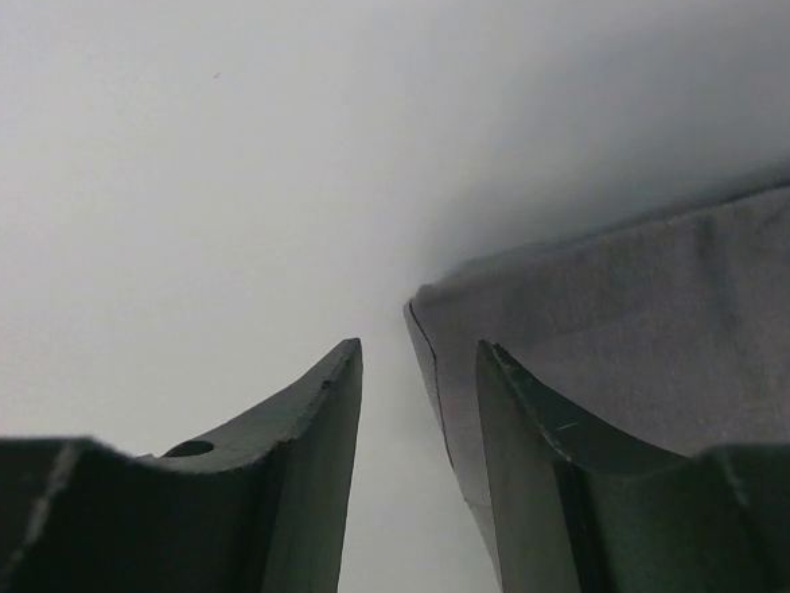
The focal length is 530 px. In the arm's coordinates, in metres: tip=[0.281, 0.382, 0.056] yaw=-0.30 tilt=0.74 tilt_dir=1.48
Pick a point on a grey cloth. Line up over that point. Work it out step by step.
Grey cloth: at (692, 328)
Going straight down, the gripper lands at: (438, 317)
Gap right in the image ≈ 0.079 m
Gap up in the image ≈ 0.000 m
Image right, in the arm's axes = (cos(yaw), sin(yaw)) = (cos(-0.30), sin(-0.30)) = (0.955, -0.296)
Image up, in the arm's axes = (-sin(yaw), cos(yaw)) = (0.296, 0.955)
Move = gap right × image right + gap up × image up = 0.079 × (0.955, -0.296) + 0.000 × (0.296, 0.955) = (0.075, -0.023) m
New position = tip + move = (0.281, 0.382) + (0.075, -0.023) = (0.356, 0.359) m
Distance to move = √(0.075² + (-0.023)²) = 0.078 m
Lined up to begin with (within 0.02 m)? 0.078 ≥ 0.02, so no
